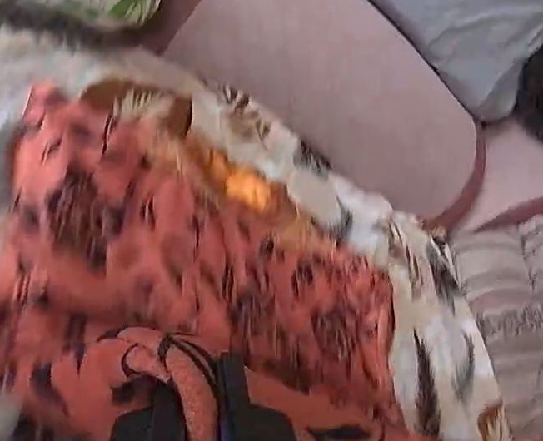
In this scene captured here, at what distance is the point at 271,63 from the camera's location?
0.671m

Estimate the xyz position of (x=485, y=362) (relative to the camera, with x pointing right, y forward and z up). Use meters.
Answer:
(0.385, 0.824, -0.243)

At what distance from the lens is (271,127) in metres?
0.690

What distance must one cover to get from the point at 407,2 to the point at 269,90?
30.6 cm

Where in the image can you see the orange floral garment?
(187, 247)

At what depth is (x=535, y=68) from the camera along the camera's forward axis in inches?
38.21

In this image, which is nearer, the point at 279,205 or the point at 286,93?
the point at 279,205

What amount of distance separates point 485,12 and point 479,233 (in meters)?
0.453

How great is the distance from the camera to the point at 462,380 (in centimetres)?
76.2

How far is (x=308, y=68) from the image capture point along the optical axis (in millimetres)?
696

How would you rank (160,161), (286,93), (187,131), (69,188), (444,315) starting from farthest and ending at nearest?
(444,315)
(286,93)
(187,131)
(160,161)
(69,188)

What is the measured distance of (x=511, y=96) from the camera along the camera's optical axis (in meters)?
1.013

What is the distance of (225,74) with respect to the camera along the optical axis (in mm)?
659

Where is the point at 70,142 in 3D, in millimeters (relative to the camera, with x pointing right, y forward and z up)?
(-144, 348, 58)

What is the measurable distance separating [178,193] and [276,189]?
0.597ft

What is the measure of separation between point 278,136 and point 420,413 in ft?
1.342

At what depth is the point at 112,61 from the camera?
49.8cm

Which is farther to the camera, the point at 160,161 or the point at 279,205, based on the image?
the point at 279,205
